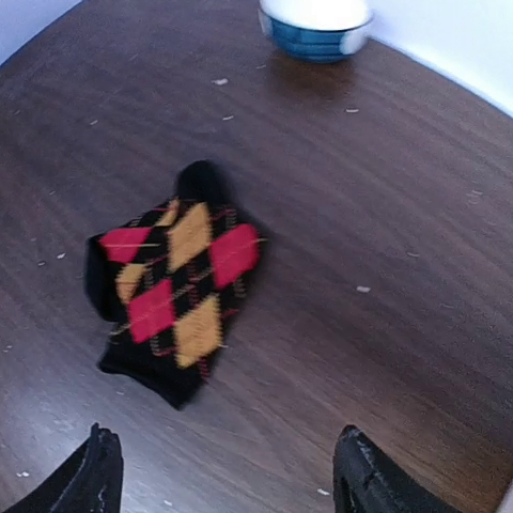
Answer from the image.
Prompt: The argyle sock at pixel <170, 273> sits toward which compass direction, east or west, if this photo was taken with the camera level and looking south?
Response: east

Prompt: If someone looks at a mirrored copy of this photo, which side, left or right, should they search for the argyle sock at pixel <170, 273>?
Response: right

